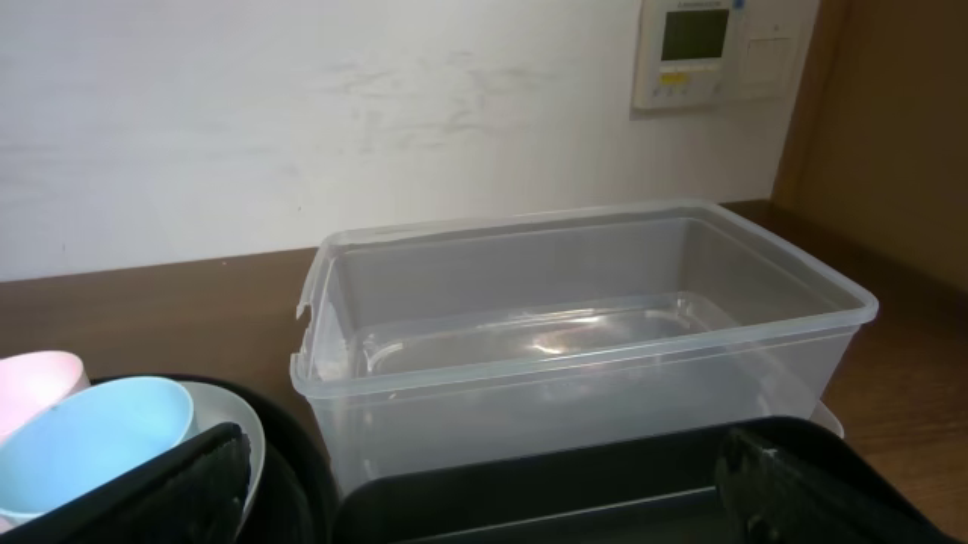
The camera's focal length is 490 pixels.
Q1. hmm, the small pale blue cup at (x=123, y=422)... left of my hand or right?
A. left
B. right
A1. A.

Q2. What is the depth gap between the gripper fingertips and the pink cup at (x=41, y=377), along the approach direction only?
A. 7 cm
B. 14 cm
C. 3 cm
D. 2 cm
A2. B.

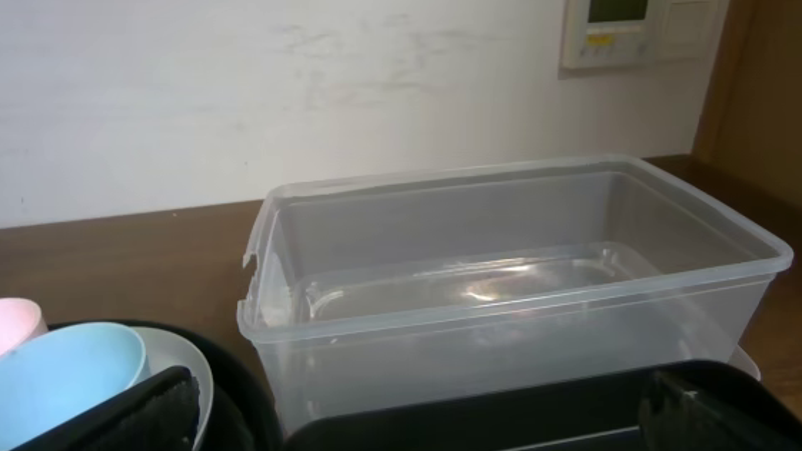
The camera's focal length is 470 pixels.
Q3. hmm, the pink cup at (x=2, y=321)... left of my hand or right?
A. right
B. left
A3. B.

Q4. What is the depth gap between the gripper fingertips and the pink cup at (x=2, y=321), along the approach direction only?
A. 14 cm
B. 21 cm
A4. A.

